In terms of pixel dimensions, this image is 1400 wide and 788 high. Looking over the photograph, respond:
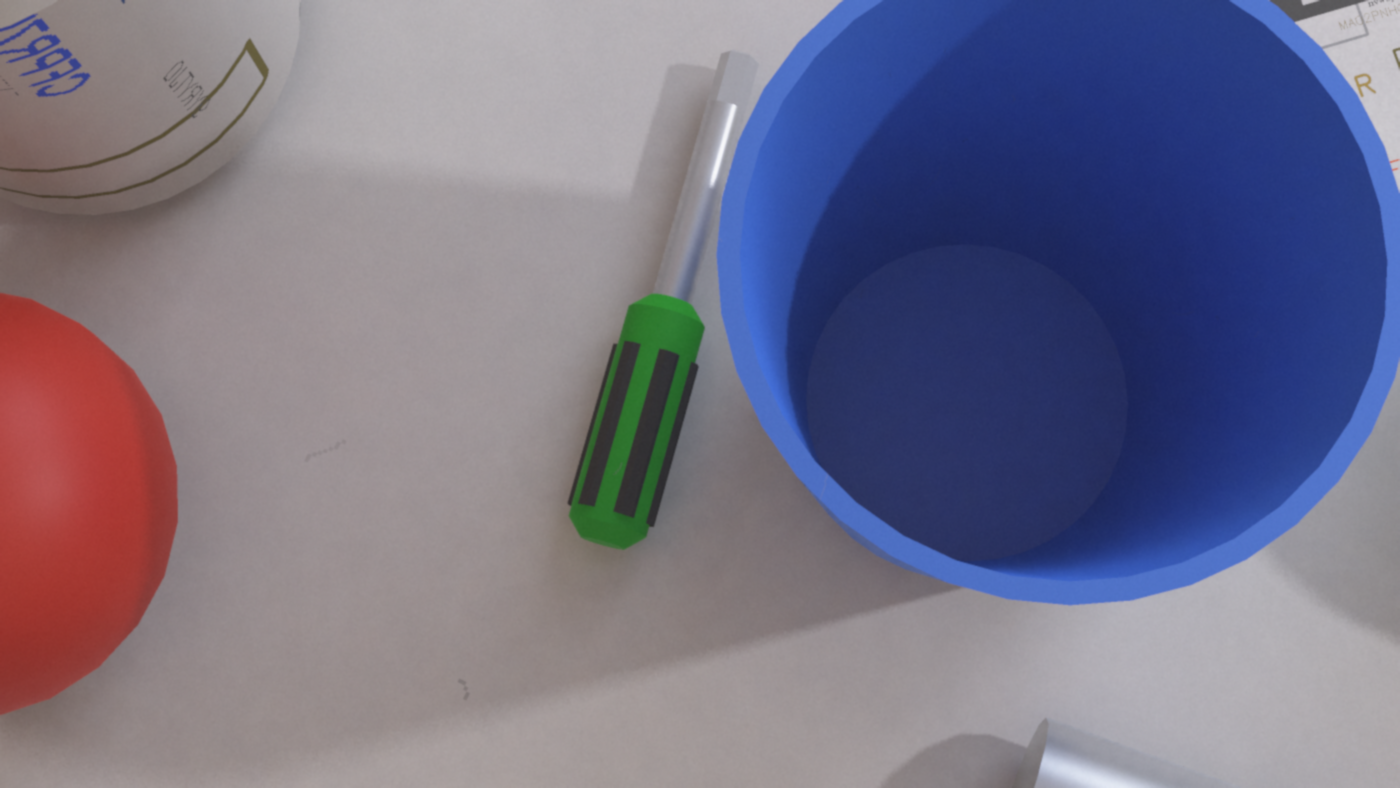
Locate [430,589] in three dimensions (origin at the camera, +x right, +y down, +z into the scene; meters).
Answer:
(-0.047, 0.034, 0.392)

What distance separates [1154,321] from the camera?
375mm

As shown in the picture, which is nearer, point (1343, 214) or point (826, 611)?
point (1343, 214)

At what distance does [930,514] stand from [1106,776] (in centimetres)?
5.6

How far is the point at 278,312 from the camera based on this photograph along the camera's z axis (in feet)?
1.31

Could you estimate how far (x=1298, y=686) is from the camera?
389 millimetres

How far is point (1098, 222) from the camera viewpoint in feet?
1.22

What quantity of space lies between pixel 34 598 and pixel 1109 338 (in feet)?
0.61

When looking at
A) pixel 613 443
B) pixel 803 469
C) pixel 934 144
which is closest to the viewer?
pixel 803 469

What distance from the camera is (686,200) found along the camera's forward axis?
394 mm

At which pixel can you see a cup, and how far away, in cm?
(1062, 285), 39.7 cm

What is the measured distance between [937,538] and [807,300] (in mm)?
51

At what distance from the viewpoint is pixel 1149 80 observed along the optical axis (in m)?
0.32

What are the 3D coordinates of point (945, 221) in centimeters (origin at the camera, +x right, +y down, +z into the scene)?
(4.2, -3.0, 38.7)

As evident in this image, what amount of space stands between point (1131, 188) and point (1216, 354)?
0.096 ft

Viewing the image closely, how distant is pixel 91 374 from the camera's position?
35.1cm

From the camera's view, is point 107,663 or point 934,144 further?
point 107,663

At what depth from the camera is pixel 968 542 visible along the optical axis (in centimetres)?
38.9
